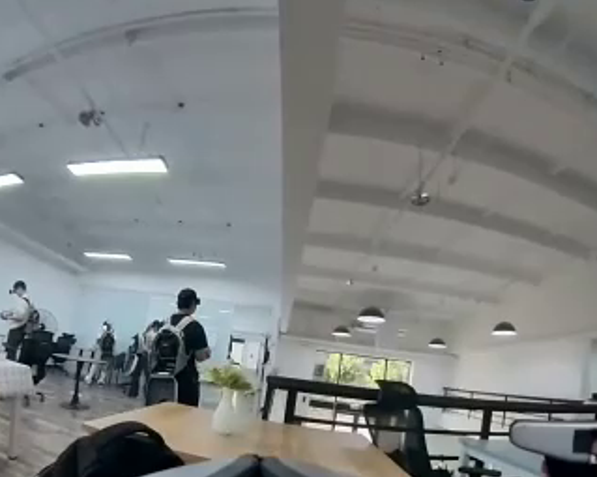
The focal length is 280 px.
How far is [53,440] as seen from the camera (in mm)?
1557

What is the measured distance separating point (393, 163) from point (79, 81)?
381.1 cm

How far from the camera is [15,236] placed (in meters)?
4.004

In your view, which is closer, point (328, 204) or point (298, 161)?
point (298, 161)

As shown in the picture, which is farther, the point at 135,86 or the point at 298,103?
the point at 135,86

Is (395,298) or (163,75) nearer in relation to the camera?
(163,75)

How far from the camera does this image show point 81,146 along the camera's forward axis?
11.453 feet

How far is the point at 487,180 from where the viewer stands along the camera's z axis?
11.960 feet

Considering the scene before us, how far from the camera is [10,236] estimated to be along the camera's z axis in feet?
12.960

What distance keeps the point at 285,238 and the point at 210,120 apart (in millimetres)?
1840

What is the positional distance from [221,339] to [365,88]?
17.276 ft

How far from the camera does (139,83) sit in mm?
2709

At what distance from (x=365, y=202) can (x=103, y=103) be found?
12.173 feet

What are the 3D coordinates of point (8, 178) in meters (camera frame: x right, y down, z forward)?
(-3.599, -1.062, 2.632)

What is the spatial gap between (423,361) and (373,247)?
3.456 m

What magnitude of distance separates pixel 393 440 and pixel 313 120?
5.827 ft

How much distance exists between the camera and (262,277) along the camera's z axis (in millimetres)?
6545

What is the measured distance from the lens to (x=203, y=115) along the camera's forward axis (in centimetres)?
319.8

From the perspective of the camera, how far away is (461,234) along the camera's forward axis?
495.3 cm

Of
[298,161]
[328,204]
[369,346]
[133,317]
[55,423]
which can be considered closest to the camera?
[298,161]

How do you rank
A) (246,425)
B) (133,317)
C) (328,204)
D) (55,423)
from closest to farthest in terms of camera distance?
(246,425) → (55,423) → (328,204) → (133,317)

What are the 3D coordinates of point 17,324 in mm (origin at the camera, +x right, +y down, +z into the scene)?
(-3864, 929, 2653)

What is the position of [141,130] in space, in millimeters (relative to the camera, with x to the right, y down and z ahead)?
(-1925, -1487, 3338)
